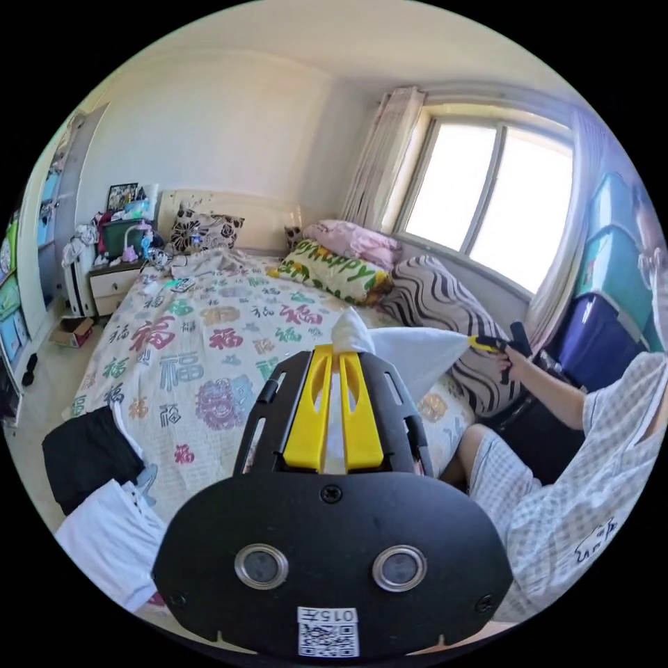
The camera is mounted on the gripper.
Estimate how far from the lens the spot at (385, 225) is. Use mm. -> approximately 1714 mm
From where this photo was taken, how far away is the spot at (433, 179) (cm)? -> approximately 133.7 cm
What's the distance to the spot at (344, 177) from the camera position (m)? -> approximately 1.897 m
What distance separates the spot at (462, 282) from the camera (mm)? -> approximately 1209 mm
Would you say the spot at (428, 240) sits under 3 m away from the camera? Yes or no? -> yes
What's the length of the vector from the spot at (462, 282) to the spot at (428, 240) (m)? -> approximately 0.624 m
